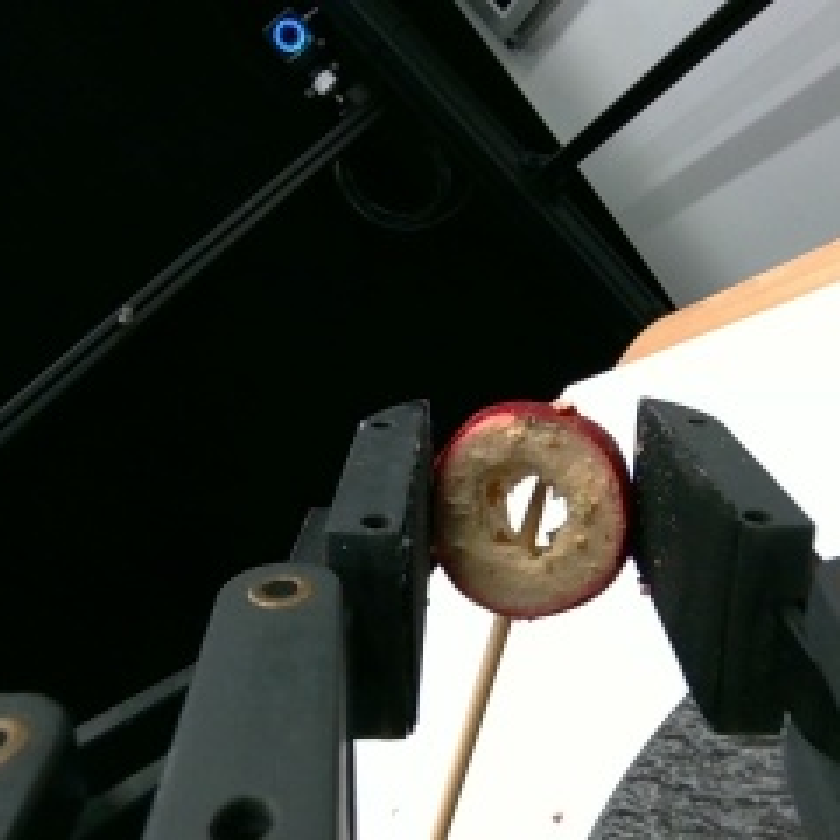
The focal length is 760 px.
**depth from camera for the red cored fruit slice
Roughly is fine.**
Around 90 mm

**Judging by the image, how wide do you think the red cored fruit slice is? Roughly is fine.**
Around 23 mm

